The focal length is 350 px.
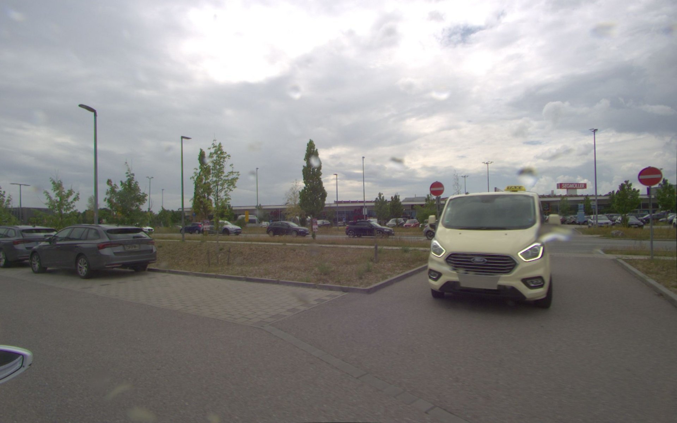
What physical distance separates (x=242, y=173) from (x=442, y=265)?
13.7 m

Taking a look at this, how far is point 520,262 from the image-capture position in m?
5.13

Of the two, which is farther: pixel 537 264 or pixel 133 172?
pixel 133 172

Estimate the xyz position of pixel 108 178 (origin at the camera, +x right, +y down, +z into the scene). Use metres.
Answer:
(-23.00, -3.77, 34.59)

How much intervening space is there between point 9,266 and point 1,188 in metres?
19.9

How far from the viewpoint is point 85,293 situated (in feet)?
24.4

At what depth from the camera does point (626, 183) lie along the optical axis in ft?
117

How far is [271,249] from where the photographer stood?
61.0 feet

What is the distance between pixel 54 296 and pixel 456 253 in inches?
313

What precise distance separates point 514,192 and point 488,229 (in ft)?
5.24

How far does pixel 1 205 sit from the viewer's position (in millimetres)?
26026

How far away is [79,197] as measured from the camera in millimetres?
23248

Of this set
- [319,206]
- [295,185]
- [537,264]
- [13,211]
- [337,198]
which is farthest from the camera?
[295,185]

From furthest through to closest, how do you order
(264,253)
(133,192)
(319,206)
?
(319,206) > (133,192) > (264,253)

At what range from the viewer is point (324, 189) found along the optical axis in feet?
77.3

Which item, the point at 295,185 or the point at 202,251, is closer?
the point at 202,251

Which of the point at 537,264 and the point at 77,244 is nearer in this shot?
the point at 537,264

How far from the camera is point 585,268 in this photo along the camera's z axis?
10.1m

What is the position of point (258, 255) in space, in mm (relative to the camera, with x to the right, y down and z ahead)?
(-4292, 1919, 18477)

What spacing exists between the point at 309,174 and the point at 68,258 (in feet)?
49.8

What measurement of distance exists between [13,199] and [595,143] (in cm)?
5411

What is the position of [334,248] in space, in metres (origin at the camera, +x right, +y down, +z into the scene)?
(-0.24, 1.46, 17.31)

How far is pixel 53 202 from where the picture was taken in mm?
21924
